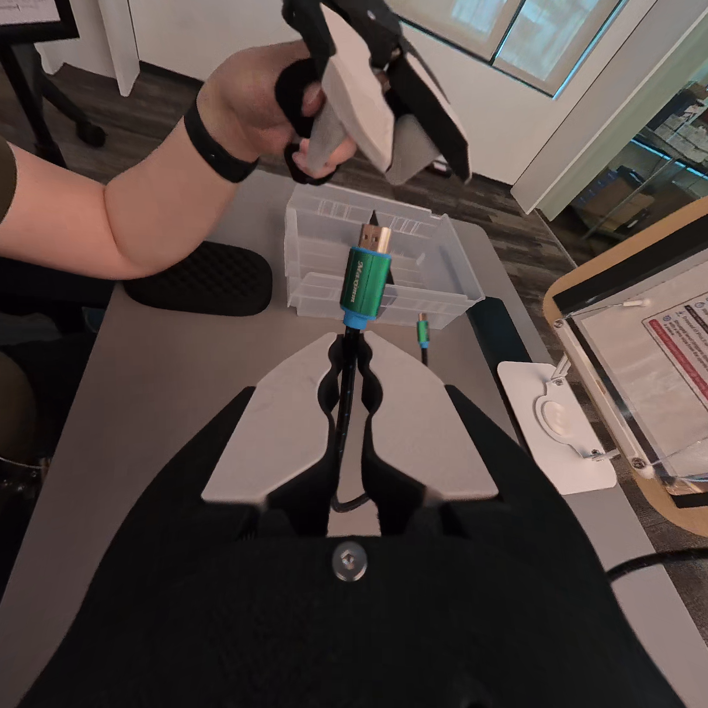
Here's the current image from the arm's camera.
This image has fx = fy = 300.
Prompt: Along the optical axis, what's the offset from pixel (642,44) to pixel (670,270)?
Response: Roughly -180.6 centimetres.

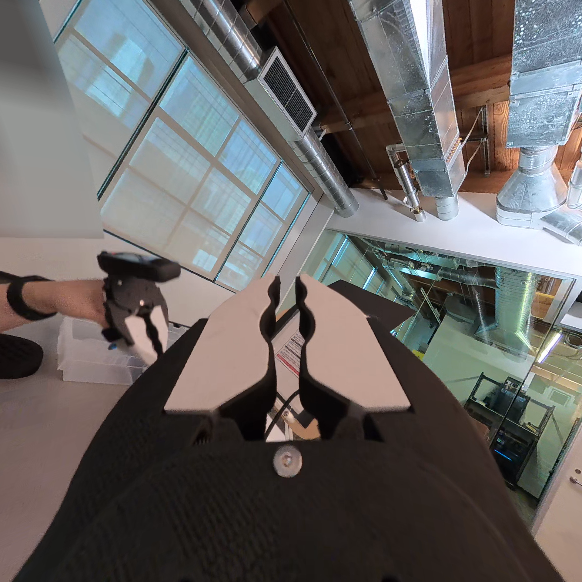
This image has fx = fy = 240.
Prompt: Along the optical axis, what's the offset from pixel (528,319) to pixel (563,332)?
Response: Roughly -118.7 centimetres.

